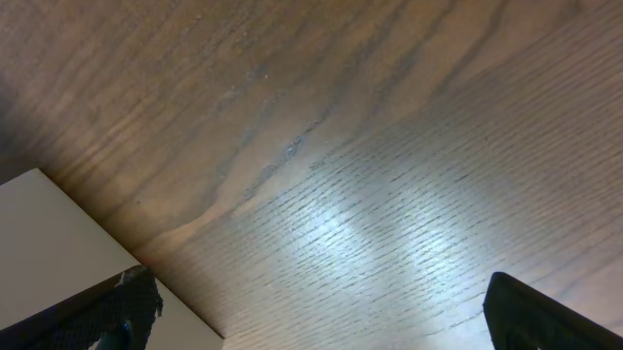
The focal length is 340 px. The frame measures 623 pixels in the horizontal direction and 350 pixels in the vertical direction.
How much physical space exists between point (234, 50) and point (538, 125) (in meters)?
0.171

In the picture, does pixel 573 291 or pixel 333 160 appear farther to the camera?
pixel 573 291

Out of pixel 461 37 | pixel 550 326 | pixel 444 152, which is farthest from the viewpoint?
pixel 444 152

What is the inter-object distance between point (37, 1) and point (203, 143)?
0.110 meters

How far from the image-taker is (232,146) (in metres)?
0.206

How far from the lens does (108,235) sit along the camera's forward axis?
0.241 metres

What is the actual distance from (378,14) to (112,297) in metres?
0.161

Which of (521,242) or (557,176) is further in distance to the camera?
(521,242)

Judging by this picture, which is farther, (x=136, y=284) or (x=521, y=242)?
(x=521, y=242)

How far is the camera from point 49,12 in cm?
18.0

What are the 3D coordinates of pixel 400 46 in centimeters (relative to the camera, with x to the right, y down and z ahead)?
(4.6, -6.6, 17.4)

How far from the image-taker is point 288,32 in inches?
6.90

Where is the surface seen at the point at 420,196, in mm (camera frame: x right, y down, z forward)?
(67, 13, 211)

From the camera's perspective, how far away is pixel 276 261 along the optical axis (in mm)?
243

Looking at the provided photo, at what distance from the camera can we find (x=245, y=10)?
0.565 ft

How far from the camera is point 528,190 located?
0.204 meters

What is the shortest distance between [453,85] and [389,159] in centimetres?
5.3

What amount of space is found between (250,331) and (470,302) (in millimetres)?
171

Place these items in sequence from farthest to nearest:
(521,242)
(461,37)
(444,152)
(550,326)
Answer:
(521,242) → (444,152) → (461,37) → (550,326)

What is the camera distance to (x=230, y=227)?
0.232 metres

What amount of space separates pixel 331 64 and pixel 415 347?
228mm

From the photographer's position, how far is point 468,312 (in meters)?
0.251

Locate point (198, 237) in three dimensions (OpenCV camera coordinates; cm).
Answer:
(-7.8, 4.3, 23.9)
